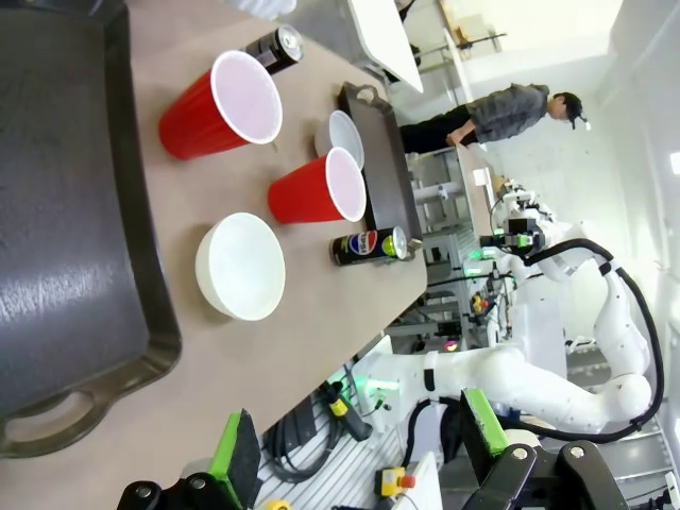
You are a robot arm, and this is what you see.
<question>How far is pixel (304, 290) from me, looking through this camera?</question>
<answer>55.1 cm</answer>
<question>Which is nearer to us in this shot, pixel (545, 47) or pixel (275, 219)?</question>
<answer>pixel (275, 219)</answer>
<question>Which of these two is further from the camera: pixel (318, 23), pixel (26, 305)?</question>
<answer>pixel (318, 23)</answer>
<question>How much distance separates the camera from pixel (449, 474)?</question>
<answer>270.3 cm</answer>
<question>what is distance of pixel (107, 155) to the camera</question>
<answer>30.1 cm</answer>
